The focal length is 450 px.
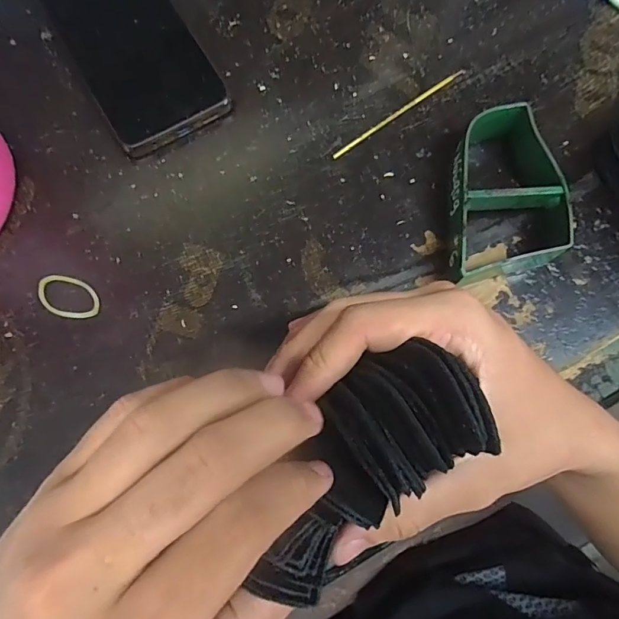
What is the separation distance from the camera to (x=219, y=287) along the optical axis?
0.836 feet

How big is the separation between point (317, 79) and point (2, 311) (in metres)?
0.235

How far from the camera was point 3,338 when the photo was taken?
0.245m

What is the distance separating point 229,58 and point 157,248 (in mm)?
136

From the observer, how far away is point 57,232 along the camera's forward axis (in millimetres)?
260

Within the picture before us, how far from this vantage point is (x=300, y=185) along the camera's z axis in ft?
0.888

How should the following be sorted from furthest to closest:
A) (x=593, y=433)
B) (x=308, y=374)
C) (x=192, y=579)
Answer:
(x=593, y=433) > (x=308, y=374) > (x=192, y=579)

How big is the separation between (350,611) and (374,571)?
0.148 feet

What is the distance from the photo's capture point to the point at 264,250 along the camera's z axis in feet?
0.857

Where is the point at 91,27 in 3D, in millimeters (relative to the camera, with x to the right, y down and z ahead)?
(-137, -177, 282)

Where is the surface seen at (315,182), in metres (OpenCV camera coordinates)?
(0.003, -0.077, 0.272)

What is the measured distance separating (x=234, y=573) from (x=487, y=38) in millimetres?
343

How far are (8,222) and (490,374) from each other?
26.9 cm

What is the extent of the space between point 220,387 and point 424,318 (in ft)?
0.264

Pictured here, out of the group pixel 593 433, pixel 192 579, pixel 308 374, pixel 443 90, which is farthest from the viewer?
pixel 443 90

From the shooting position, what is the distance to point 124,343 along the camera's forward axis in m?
0.246

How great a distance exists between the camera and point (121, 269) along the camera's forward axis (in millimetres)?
256

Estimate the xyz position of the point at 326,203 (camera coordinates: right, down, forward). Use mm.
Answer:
(10, -63, 268)

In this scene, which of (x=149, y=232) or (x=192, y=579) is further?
(x=149, y=232)

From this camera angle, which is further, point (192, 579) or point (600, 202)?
point (600, 202)

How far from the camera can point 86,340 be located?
0.246 m

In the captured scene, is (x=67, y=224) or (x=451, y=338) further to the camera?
(x=67, y=224)

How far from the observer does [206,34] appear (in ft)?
0.968
